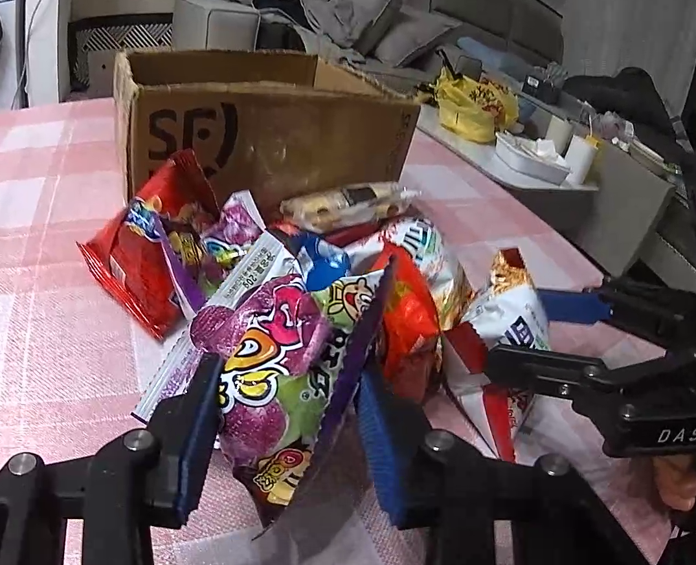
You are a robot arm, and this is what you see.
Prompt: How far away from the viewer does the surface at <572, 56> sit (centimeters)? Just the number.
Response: 398.5

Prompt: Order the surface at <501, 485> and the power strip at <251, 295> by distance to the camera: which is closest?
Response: no power strip visible

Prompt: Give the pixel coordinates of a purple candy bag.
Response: <275, 367>

